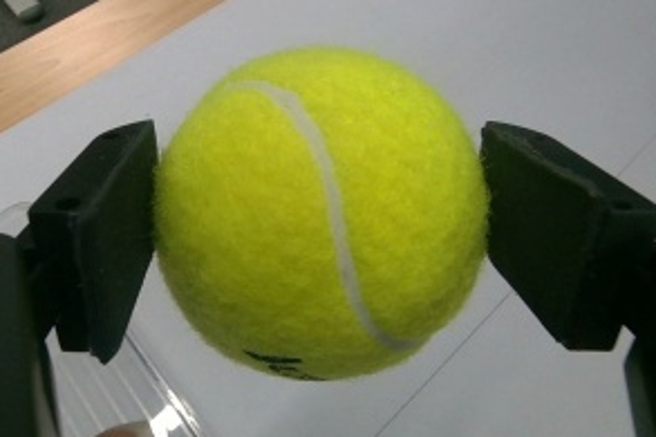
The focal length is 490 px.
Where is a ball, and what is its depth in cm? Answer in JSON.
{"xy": [321, 214], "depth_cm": 6.4}
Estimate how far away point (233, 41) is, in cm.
37.0
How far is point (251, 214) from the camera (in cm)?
6.5
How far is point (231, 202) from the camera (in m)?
0.067
